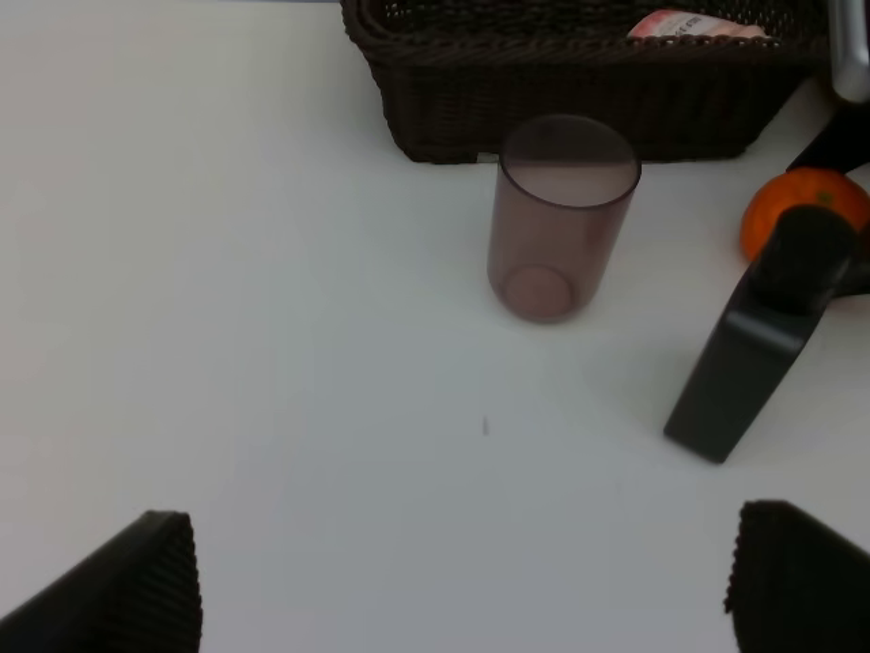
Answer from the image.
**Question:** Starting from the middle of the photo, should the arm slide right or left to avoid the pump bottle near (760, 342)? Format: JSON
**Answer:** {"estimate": "left"}

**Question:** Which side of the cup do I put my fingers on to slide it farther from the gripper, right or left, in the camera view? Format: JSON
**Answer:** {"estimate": "left"}

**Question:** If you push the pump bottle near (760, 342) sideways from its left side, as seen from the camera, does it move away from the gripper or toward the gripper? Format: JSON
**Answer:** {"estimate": "away from the gripper"}

